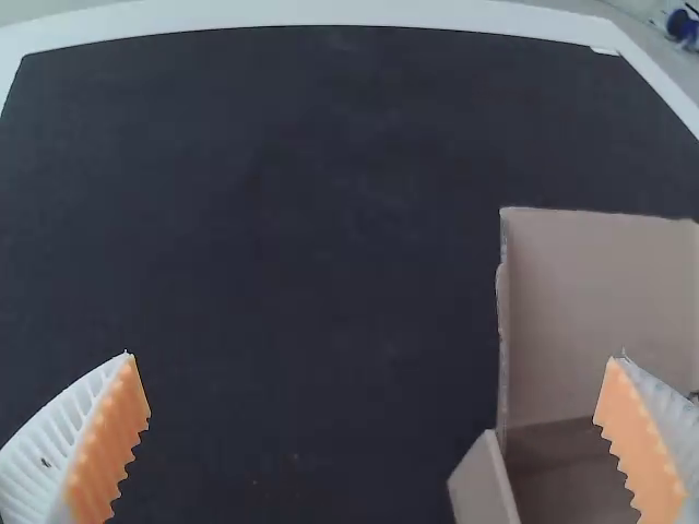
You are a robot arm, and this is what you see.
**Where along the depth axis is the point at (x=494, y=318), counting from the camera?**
About 20.0 inches.

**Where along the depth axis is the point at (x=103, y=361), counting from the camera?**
About 16.2 inches.

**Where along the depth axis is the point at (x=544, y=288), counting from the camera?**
About 13.3 inches.

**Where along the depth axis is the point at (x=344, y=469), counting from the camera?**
About 15.6 inches.

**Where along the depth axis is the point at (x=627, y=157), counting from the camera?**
About 28.7 inches.

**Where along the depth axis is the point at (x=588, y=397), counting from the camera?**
About 13.7 inches.

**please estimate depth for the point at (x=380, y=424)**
About 16.7 inches.

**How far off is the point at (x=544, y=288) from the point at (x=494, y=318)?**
About 6.8 inches.

